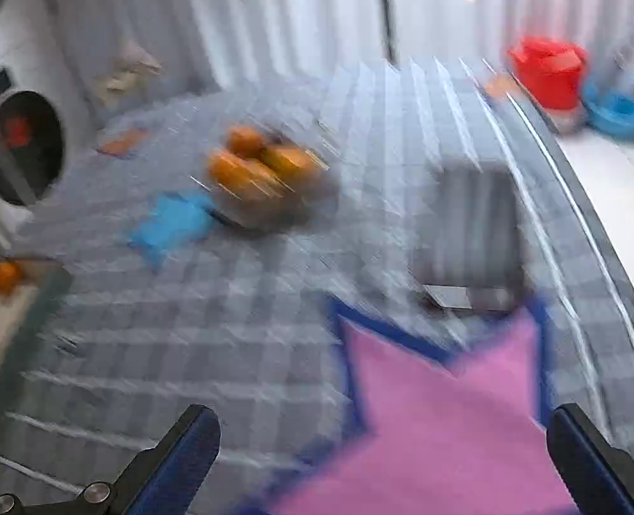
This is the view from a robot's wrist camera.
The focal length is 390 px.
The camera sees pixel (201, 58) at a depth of 1552 millimeters.
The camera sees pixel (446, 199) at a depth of 310 millimeters.
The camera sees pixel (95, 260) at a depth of 377 millimeters.
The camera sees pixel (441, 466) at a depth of 175 millimeters.
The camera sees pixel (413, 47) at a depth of 1417 millimeters.
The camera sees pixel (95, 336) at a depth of 299 millimeters.
